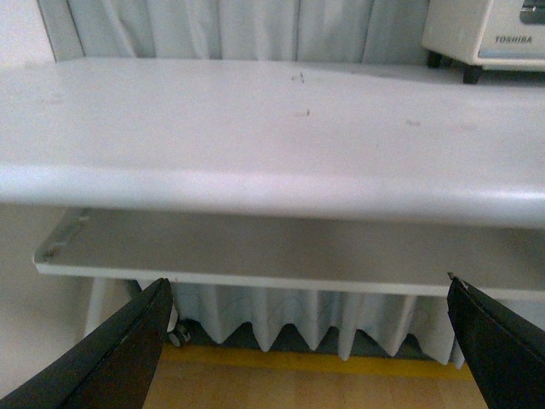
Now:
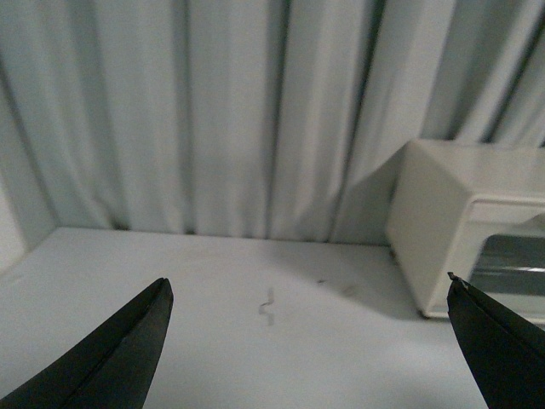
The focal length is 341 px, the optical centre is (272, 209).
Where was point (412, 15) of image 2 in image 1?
out of view
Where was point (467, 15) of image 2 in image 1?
out of view
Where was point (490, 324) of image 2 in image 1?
on the gripper
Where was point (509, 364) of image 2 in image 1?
on the gripper
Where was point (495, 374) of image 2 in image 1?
on the gripper
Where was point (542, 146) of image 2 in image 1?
out of view
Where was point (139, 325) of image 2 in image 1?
on the gripper
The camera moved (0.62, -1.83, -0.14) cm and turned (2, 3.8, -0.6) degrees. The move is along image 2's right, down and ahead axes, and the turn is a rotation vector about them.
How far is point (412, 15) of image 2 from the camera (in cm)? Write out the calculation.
In image 1: out of view, so can't triangulate
Depth ≈ 41.1 cm
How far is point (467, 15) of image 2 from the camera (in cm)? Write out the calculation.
In image 1: out of view, so can't triangulate
Depth ≈ 43.5 cm
